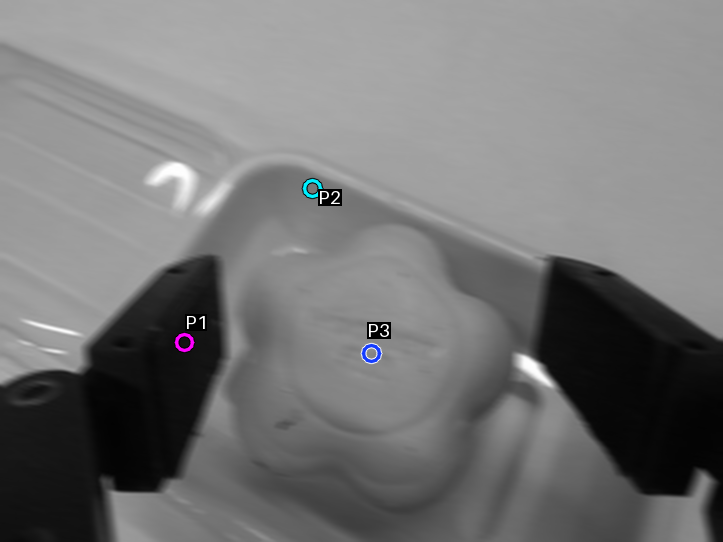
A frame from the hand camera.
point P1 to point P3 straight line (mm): 41
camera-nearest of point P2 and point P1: point P1
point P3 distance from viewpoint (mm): 102
